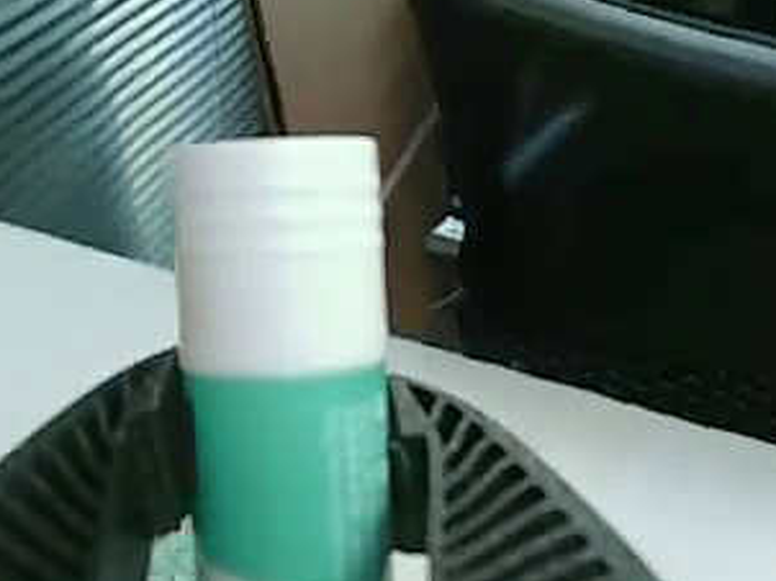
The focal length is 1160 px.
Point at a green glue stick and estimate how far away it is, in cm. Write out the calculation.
Pixel: (286, 466)
Endpoints: (197, 485), (389, 476)
Size in the image = sqrt((389 - 197)^2 + (485 - 476)^2) = 192 px
Physical size ≈ 2.1 cm
Depth = focal length * physical size / size in the image = 1160 * 2.1 / 192 = 12.7 cm
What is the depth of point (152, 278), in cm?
69.6
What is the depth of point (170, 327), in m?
0.657
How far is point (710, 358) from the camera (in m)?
0.713
